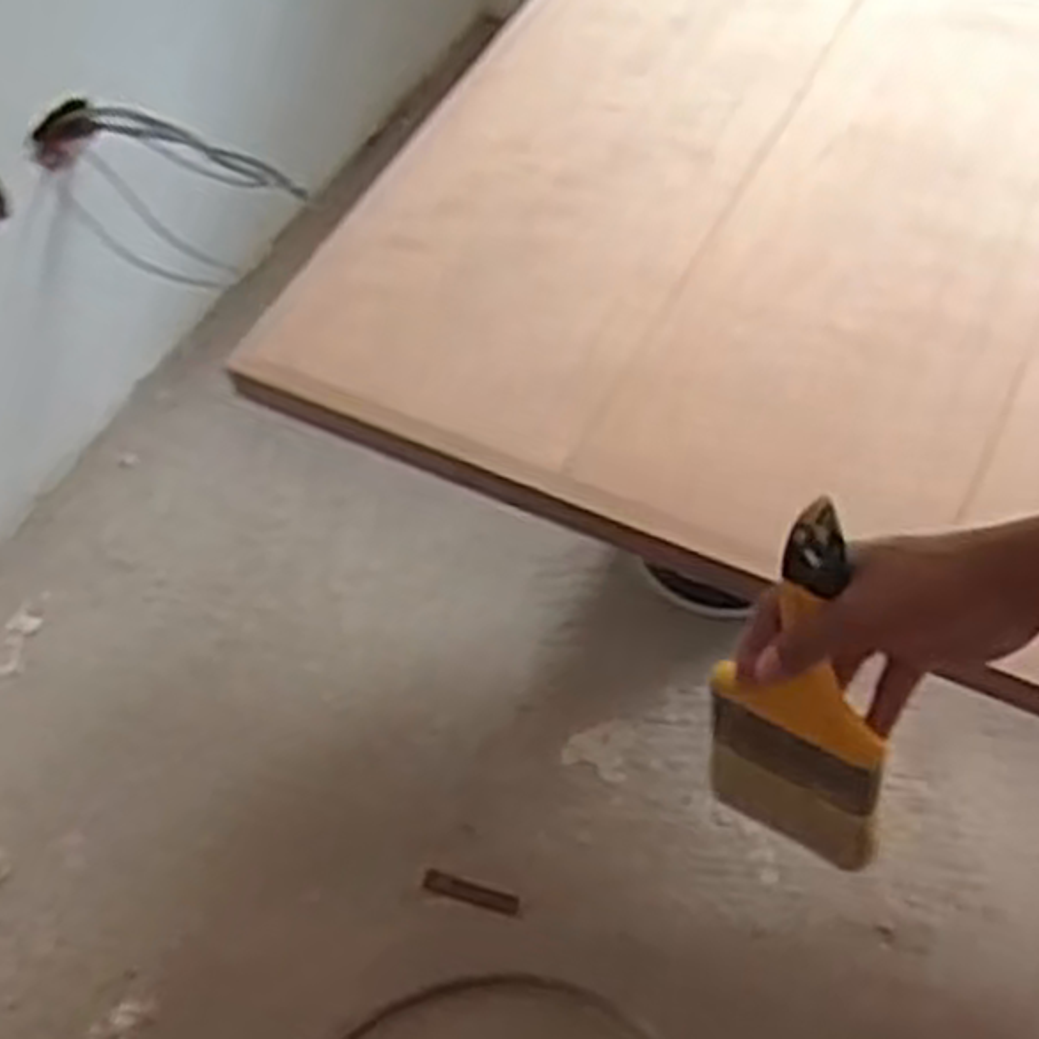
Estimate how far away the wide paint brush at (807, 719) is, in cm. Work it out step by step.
Opposite edges: (823, 495), (823, 858)
Real size parallel to the image plane ≈ 18.1 cm
Size in pixels = 858 − 495 = 363 px
Focal length ≈ 1390 px
Distance from the camera = focal length × real size / size in pixels = 1390 × 18.1 / 363 = 69.3 cm
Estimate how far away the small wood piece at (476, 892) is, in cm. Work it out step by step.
Opposite edges: (422, 877), (520, 909)
Real size parallel to the image plane ≈ 11.7 cm
Size in pixels = √((520 − 422)² + (909 − 877)²) = 103 px
Distance from the camera = focal length × real size / size in pixels = 1390 × 11.7 / 103 = 157.9 cm
